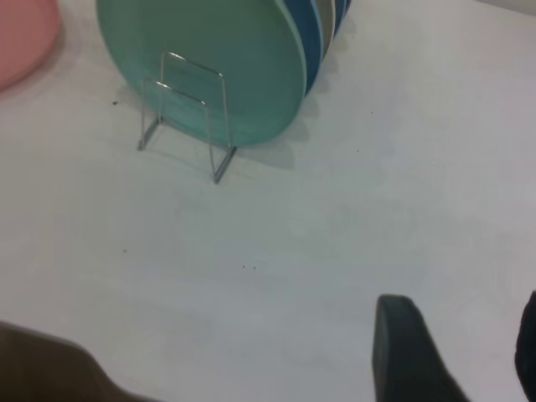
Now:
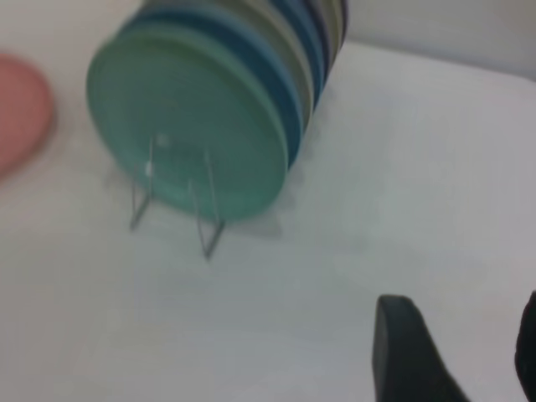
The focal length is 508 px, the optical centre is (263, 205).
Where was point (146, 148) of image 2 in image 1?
[158, 65]
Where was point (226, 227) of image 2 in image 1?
[237, 154]
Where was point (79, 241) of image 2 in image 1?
[86, 157]
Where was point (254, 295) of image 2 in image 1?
[260, 223]
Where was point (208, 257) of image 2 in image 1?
[216, 184]
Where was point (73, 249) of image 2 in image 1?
[79, 164]
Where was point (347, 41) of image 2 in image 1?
out of view
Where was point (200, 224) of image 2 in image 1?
[212, 148]
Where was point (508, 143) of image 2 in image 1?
[531, 90]
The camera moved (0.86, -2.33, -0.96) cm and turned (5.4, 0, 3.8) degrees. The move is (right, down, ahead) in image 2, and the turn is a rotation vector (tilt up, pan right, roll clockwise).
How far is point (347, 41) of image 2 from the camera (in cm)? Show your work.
Same point in image 1: out of view, so can't triangulate
Depth ~ 73.7 cm
